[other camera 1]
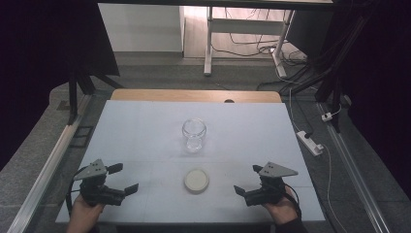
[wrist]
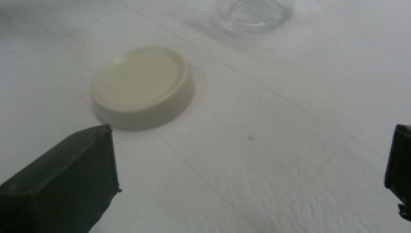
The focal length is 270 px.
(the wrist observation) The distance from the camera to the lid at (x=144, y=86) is 22 centimeters.
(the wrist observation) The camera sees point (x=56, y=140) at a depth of 22 centimeters.
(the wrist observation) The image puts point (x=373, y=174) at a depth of 16 centimeters.
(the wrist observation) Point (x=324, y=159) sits 18 centimeters from the camera.
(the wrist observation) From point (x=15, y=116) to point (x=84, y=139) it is 21 centimeters.
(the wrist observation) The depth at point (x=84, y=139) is 8 centimeters.
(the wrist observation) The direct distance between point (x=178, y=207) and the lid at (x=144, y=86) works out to 10 centimeters.
